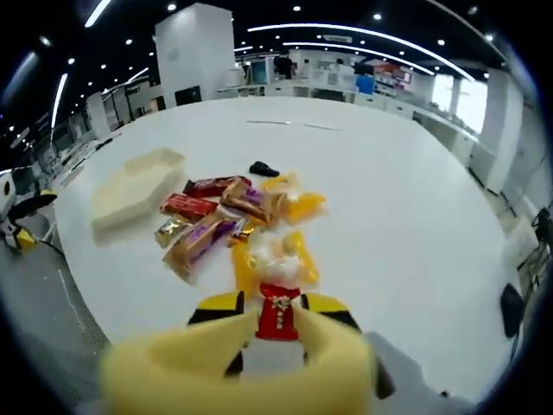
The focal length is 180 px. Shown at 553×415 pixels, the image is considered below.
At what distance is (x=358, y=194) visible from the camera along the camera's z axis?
0.227 metres

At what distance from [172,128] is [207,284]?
0.672 m

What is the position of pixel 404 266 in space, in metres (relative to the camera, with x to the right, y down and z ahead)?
(0.136, 0.055, 0.144)

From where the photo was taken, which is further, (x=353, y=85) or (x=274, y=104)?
(x=353, y=85)

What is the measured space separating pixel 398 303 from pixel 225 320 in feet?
0.480

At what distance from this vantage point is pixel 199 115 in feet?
2.241

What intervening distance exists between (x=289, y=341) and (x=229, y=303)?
0.062 metres

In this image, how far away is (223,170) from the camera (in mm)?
288

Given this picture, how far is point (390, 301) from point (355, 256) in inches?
2.29

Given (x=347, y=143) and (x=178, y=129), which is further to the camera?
(x=178, y=129)

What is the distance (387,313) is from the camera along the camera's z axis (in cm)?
11.4

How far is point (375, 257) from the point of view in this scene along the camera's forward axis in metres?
0.157

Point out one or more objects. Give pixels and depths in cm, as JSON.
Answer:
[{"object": "container", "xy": [134, 185], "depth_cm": 27.4}, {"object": "red label", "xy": [278, 307], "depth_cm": 11.7}]

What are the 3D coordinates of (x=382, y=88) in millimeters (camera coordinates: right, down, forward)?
(2721, -3065, 3079)

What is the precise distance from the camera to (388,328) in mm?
104

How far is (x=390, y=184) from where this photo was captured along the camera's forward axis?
24.5 centimetres

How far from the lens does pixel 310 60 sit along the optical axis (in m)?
4.320

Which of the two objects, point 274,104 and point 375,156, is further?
point 274,104
